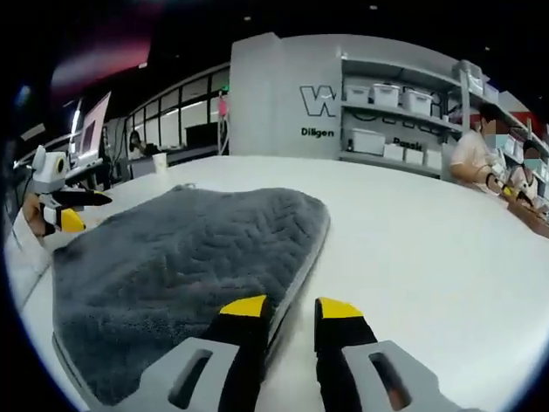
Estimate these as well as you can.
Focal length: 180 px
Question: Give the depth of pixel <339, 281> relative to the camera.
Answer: about 0.15 m

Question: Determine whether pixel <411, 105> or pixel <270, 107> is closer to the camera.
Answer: pixel <411, 105>

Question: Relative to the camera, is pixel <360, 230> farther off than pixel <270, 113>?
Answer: no

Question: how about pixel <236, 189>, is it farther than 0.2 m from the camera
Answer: yes

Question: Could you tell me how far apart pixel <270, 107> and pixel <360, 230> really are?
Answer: about 2.64 m

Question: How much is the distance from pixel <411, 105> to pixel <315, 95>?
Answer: about 1.32 m

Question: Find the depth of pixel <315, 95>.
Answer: about 2.20 m

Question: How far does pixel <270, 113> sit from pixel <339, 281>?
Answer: about 2.71 m

